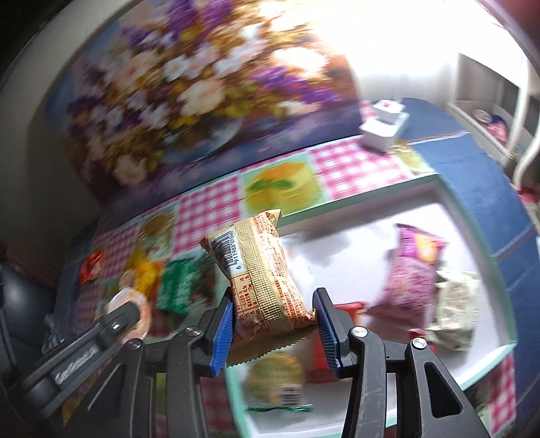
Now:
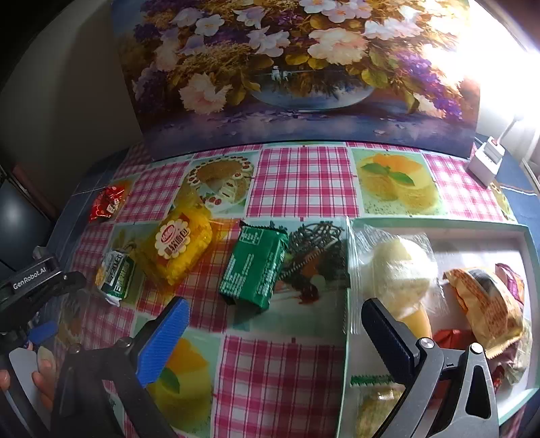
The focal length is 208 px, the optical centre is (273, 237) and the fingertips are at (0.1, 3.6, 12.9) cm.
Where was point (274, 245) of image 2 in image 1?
[182, 270]
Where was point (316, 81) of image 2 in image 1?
[197, 133]
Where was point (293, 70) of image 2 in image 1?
[178, 132]
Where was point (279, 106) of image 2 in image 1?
[180, 162]
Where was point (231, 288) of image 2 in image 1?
[161, 305]
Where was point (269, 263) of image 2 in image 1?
[180, 283]
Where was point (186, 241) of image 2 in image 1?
[136, 282]
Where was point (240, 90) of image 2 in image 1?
[152, 159]
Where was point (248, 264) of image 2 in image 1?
[169, 287]
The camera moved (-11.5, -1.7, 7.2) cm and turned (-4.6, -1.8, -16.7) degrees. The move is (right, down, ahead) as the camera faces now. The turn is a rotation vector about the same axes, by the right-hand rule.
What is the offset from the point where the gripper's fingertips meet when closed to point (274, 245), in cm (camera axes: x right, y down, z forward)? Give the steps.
In image 1: (182, 270)
Lens distortion: too large to triangulate
Estimated depth ≈ 17.9 cm
Right of the camera = (x - centre x) · depth / focal length = (274 - 273) · 17.9 / 208 = 0.1 cm
Down from the camera = (y - centre y) · depth / focal length = (245 - 237) · 17.9 / 208 = 0.7 cm
From the fingertips = (right, down, depth) - fingertips = (0.1, 0.7, 17.9) - (0.1, 3.6, 12.9) = (0.0, -2.9, 5.0) cm
Between the fingers? no
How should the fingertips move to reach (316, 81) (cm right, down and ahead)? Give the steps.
In image 1: (197, 133)
Lens distortion: too large to triangulate
Estimated depth ≈ 21.1 cm
Right of the camera ≈ 5.7 cm
Down from the camera ≈ -20.5 cm
From the fingertips = (right, down, depth) - fingertips = (5.7, -20.5, 21.1) - (0.1, 3.6, 12.9) = (5.6, -24.1, 8.2) cm
Between the fingers? no
